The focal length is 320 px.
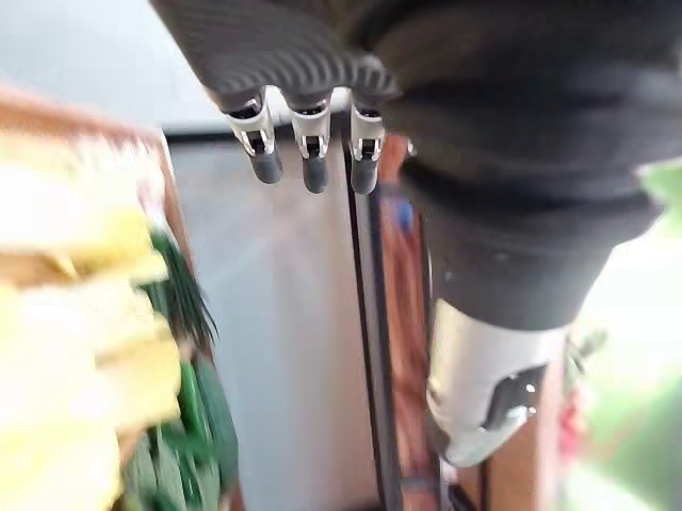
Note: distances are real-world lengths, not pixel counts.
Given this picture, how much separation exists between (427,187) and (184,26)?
0.196 feet

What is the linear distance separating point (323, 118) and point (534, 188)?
10.5 centimetres

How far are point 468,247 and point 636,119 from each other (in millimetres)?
28

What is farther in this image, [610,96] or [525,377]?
[525,377]

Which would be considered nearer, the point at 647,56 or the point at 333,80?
the point at 647,56

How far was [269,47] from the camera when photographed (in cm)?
6.6

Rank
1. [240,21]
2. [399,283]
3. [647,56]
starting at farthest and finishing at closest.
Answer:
1. [399,283]
2. [240,21]
3. [647,56]

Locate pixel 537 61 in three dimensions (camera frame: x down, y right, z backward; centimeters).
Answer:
(-2.7, 2.5, -4.2)

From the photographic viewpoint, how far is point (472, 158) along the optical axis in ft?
0.170

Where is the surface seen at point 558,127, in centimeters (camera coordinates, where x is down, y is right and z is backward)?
(-1.9, 2.8, -4.4)

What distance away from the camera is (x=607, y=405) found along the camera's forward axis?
241mm

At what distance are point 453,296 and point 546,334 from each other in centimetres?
1.9

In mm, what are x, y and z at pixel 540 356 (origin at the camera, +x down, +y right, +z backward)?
(19, 39, -67)

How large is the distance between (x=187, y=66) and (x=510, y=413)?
343mm

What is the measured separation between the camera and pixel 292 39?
0.063 metres

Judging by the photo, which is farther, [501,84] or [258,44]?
[258,44]

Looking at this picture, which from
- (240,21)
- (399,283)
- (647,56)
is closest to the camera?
(647,56)

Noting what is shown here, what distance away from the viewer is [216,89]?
8.7 cm

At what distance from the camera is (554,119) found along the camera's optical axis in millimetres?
44

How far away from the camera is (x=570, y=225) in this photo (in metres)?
0.051

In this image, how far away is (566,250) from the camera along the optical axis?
53 millimetres

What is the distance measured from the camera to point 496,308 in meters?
0.062
